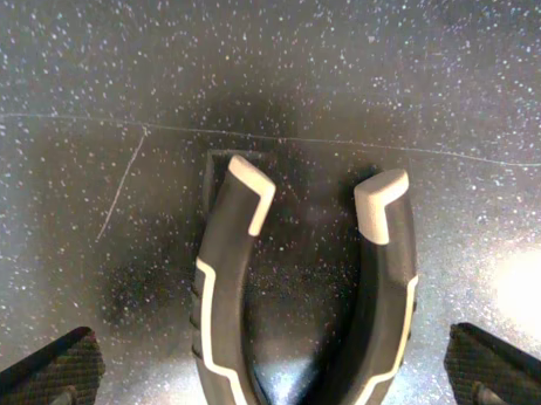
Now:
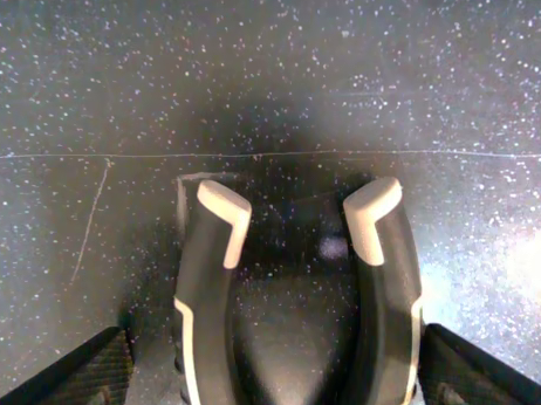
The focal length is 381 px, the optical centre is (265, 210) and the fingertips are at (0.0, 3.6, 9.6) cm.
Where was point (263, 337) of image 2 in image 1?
[268, 306]
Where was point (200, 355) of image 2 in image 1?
[217, 312]
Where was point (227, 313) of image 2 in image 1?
[244, 277]
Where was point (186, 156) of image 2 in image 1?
[218, 132]
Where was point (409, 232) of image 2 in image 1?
[411, 219]
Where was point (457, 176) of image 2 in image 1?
[454, 176]
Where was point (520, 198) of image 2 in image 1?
[505, 201]
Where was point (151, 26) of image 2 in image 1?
[199, 11]
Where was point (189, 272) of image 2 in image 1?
[214, 236]
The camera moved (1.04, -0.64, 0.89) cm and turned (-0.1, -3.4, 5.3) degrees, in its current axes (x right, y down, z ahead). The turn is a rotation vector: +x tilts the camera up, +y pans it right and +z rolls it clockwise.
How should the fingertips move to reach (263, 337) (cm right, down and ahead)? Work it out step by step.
Match in image 1: (268, 306)
Lens distortion: small
Corrected for the turn = (268, 306) rotated by (0.1, 3.4, -5.3) degrees = (299, 304)
Disparity in x = 299 - 263 = 36 px
Pixels from centre = 299 - 265 = 34 px
Depth = (focal length · move right - pixels from centre · move ahead) / disparity = (381 · 1.04 - 34 · 0.89) / 36 = (396.24 - 30.26) / 36 = 365.98 / 36 = 10.2 cm
Right of the camera = (x - centre x) · depth / focal length = (263 - 265) · 10.2 / 381 = -0.1 cm
Down from the camera = (y - centre y) · depth / focal length = (337 - 210) · 10.2 / 381 = 3.4 cm
From the fingertips = (right, down, depth) - fingertips = (-0.1, 3.4, 10.2) - (0.0, 3.6, 9.6) = (-0.1, -0.2, 0.6) cm
Is that point where the fingertips would close? maybe
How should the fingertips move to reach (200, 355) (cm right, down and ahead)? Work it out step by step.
Match in image 1: (217, 312)
Lens distortion: small
Corrected for the turn = (217, 312) rotated by (0.1, 3.4, -5.3) degrees = (249, 314)
Disparity in x = 249 - 200 = 49 px
Pixels from centre = 249 - 265 = -16 px
Depth = (focal length · move right - pixels from centre · move ahead) / disparity = (381 · 1.04 - (-16) · 0.89) / 49 = (396.24 - (-14.24)) / 49 = 410.48 / 49 = 8.4 cm
Right of the camera = (x - centre x) · depth / focal length = (200 - 265) · 8.4 / 381 = -1.4 cm
Down from the camera = (y - centre y) · depth / focal length = (355 - 210) · 8.4 / 381 = 3.2 cm
From the fingertips = (right, down, depth) - fingertips = (-1.4, 3.2, 8.4) - (0.0, 3.6, 9.6) = (-1.4, -0.4, -1.2) cm
Is that point where the fingertips would close? yes
